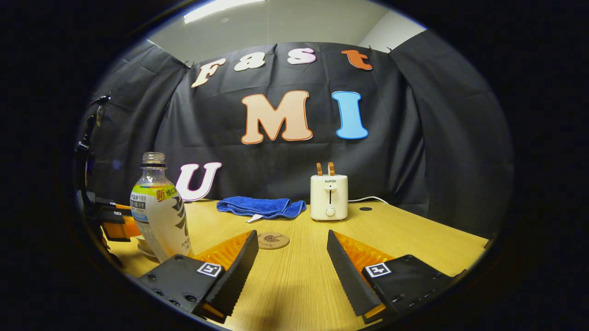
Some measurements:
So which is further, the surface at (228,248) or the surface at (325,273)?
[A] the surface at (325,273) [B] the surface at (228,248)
A
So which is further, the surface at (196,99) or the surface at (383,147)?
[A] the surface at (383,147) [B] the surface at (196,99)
B
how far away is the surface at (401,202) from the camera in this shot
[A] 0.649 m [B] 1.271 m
A
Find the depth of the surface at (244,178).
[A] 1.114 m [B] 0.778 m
B
